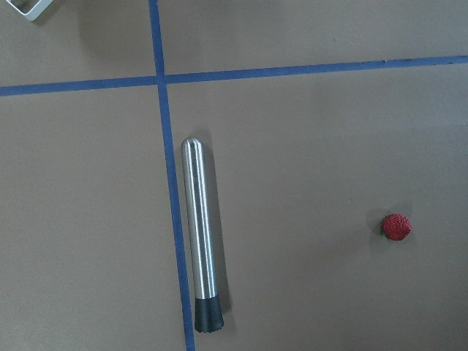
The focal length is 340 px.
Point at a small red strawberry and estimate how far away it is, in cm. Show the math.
Pixel: (395, 226)
Opposite edges: (386, 236), (405, 217)
Apparent size = √((405 − 386)² + (236 − 217)²) = 27 px
Real size ≈ 3.0 cm
Distance = focal length × real size / apparent size = 340 × 3.0 / 27 = 37.8 cm
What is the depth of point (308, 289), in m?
0.401
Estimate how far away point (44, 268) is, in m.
0.365
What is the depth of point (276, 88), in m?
0.395
